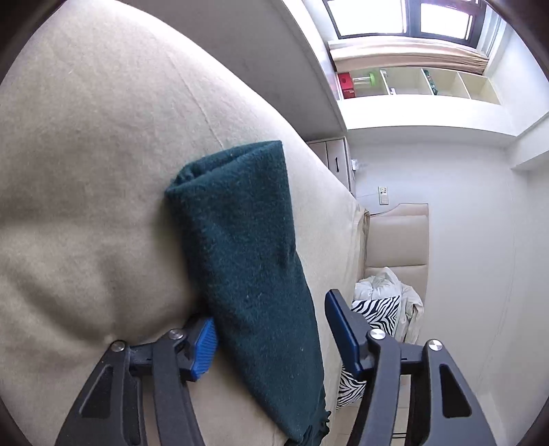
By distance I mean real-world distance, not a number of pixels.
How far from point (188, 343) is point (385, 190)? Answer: 2.10 m
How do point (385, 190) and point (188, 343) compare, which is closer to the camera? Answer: point (188, 343)
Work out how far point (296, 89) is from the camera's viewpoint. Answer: 1.01 m
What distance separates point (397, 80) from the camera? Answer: 1.41 m
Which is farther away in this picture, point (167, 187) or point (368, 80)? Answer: point (368, 80)
